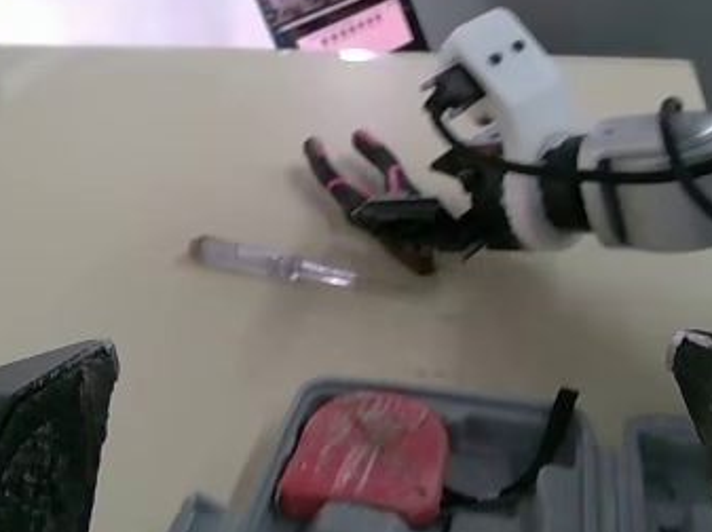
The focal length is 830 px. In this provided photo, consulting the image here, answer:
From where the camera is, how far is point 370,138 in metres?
0.557

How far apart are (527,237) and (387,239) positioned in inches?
3.65

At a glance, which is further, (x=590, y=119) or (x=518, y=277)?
(x=590, y=119)

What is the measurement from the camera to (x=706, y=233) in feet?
1.157

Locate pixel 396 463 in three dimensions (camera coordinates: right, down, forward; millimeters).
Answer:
(15, 75, 318)

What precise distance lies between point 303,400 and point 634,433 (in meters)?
0.131

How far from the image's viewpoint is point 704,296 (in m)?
0.419

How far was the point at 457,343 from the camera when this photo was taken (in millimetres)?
401

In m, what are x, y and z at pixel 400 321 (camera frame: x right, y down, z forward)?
(0.022, 0.028, 0.418)

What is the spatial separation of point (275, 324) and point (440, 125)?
12.7 cm

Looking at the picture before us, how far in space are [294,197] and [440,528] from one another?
27.6 centimetres

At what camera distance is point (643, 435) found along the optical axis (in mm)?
318

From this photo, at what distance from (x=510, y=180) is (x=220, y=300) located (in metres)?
0.163

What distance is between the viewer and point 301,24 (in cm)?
105.5

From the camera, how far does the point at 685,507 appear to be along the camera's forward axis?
11.68 inches

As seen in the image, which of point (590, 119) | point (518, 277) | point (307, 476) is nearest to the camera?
point (307, 476)

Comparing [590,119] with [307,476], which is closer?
[307,476]

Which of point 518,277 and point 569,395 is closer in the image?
point 569,395

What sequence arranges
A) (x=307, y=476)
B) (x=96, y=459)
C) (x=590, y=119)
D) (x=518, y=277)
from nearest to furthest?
(x=96, y=459) → (x=307, y=476) → (x=518, y=277) → (x=590, y=119)

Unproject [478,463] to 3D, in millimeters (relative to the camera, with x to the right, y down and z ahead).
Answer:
(48, 78, 328)

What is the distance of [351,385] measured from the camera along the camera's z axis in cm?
36.1

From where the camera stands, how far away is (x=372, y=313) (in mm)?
426

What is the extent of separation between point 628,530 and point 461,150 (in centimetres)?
19.3
